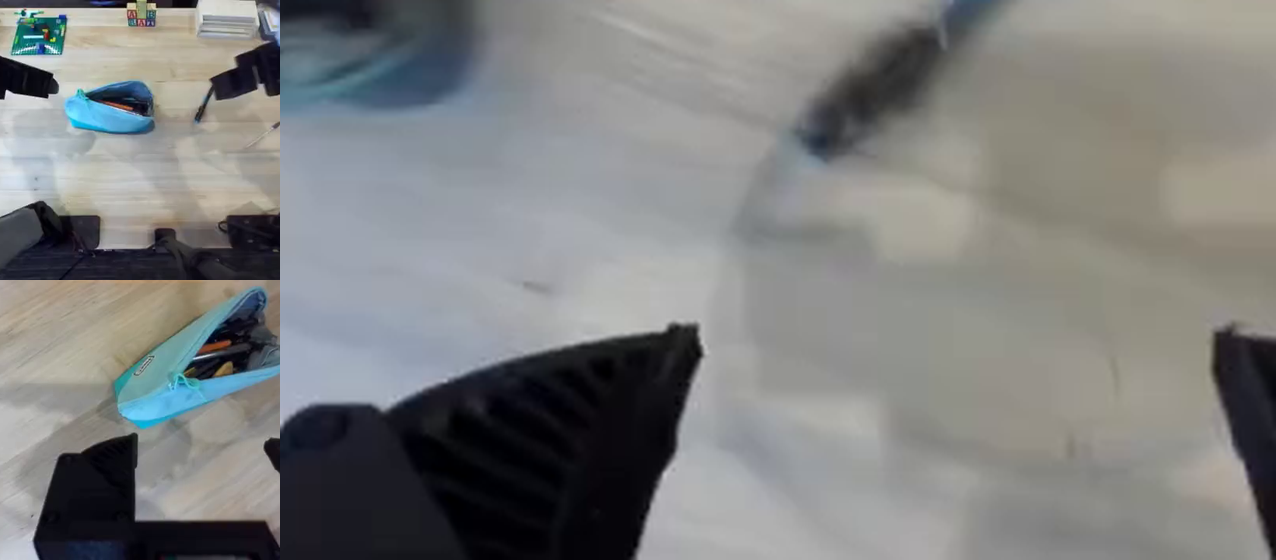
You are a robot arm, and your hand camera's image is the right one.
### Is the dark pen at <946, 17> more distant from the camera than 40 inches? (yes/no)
No.

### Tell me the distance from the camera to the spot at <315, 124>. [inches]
16.1 inches.

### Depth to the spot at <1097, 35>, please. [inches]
15.0 inches.

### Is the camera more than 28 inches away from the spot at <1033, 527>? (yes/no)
No.

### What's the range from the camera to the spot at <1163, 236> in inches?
15.3 inches.

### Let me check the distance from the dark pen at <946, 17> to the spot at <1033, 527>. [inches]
7.2 inches.

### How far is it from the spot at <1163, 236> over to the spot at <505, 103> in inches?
9.0 inches.

